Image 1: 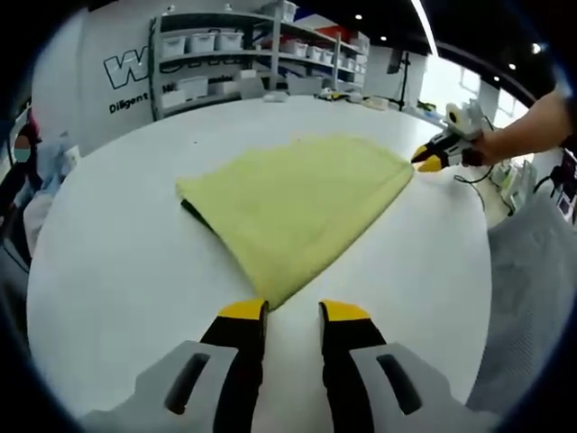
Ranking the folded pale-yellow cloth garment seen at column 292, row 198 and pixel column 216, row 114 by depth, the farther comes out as pixel column 216, row 114.
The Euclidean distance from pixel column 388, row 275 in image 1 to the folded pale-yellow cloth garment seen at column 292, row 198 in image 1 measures 133mm.
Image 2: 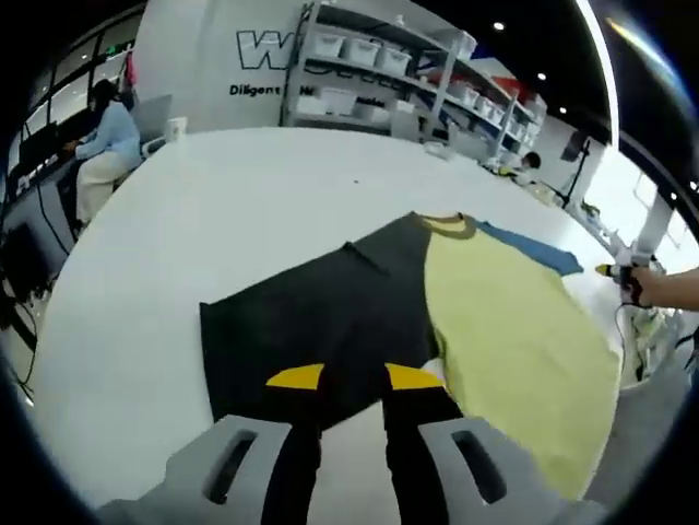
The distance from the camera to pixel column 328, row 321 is 170mm.
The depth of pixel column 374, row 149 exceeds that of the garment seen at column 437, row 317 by 489mm.
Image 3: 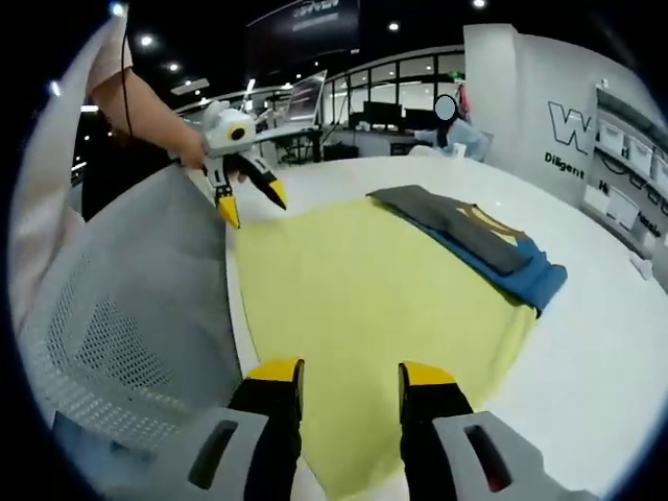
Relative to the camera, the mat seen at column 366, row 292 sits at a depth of 215mm.
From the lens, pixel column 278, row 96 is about 5276mm away.
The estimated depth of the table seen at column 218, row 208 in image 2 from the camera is 261mm.
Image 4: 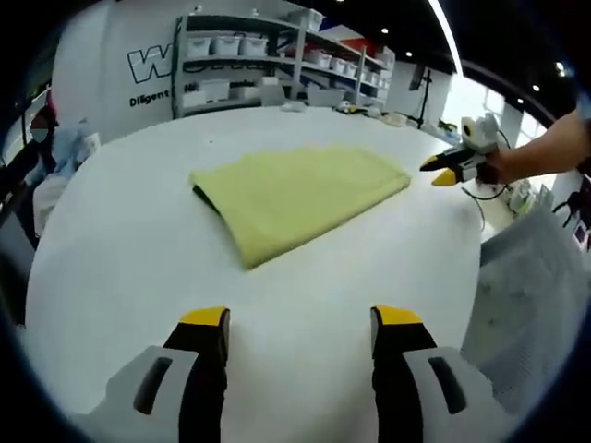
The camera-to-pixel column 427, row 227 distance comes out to 249mm.
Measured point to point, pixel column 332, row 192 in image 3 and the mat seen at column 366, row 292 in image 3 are 301mm apart.
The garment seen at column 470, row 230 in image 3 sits 298mm from the camera.
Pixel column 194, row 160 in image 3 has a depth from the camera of 282mm.
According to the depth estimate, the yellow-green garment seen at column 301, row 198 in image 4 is 260mm from the camera.
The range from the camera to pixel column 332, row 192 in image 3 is 454mm.
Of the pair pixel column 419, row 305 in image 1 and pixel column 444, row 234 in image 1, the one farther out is pixel column 444, row 234 in image 1.
